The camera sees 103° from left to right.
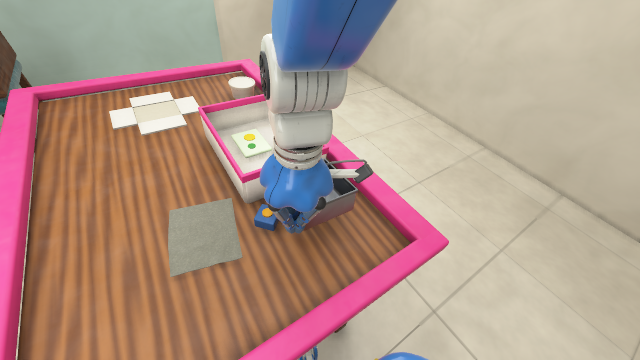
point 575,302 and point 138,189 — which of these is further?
point 575,302

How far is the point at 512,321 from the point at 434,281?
14.04 inches

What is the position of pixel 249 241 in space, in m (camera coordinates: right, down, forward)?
(-0.143, 0.125, 0.524)

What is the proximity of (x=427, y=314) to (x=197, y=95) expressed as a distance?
130.5 cm

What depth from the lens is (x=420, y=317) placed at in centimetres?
114.5

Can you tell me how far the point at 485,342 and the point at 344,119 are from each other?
174.3 cm

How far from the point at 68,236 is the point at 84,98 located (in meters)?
0.560

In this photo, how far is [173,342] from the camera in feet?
1.283

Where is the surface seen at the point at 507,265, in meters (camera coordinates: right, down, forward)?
(1.002, 0.457, 1.377)

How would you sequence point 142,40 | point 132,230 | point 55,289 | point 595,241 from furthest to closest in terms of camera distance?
point 142,40 → point 595,241 → point 132,230 → point 55,289

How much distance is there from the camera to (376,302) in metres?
1.172

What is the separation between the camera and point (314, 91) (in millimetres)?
231

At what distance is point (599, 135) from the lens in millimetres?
1569

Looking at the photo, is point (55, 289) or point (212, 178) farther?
point (212, 178)

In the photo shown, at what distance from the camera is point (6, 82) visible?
1209 mm

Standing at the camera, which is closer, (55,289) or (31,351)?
(31,351)

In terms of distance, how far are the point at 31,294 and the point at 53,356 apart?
122 millimetres

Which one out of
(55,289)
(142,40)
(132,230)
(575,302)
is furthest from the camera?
(142,40)

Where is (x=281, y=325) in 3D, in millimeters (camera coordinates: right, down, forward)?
(-63, 238, 422)

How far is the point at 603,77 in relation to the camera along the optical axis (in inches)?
58.12

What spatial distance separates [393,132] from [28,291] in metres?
2.151

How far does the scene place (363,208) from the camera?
61.5 cm

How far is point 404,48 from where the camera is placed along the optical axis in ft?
8.089
